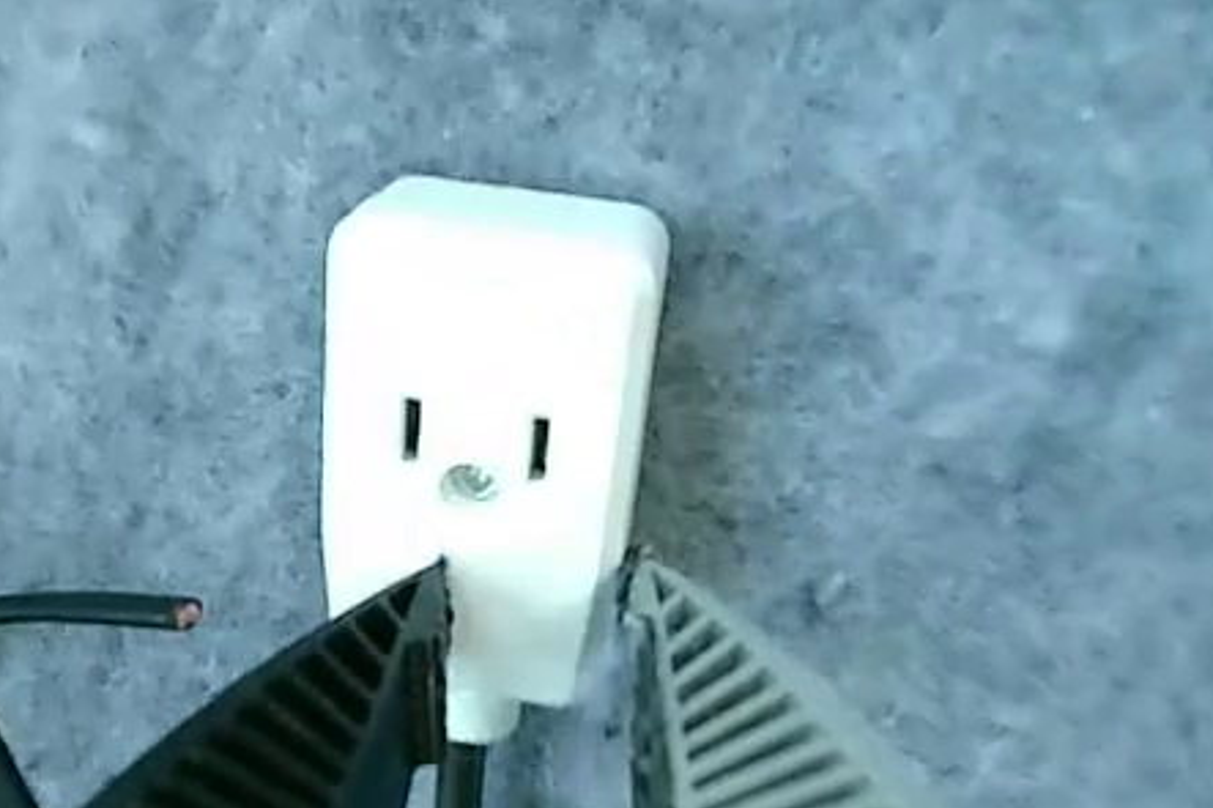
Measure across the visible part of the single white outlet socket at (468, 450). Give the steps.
Real size ≈ 3.1 cm
Edges: (325, 431), (637, 474)
Size in pixels = √((637 − 325)² + (474 − 431)²) = 315 px
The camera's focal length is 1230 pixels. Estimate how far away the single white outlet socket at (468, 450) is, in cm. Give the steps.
Distance = focal length × real size / size in pixels = 1230 × 3.1 / 315 = 12.1 cm
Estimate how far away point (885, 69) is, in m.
0.116
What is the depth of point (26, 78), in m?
0.128
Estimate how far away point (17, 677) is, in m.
0.152
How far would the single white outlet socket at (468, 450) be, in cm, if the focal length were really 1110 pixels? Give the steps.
Distance = focal length × real size / size in pixels = 1110 × 3.1 / 315 = 10.9 cm
